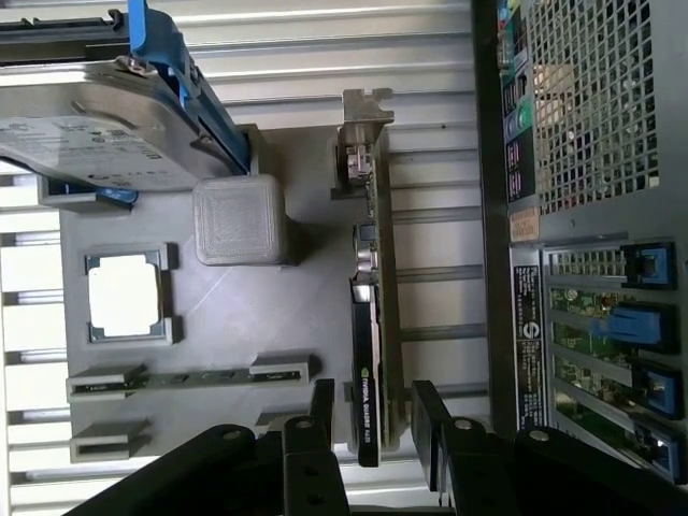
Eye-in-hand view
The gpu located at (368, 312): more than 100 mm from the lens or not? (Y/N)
Y.

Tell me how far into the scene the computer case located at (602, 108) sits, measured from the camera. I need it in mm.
167 mm.

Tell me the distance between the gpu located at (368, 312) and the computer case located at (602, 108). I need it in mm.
130 mm.

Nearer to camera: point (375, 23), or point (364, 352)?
Point (364, 352).

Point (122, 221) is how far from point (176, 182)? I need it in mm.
55 mm.

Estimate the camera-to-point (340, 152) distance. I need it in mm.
229 mm.

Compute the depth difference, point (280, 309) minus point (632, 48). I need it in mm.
126 mm.

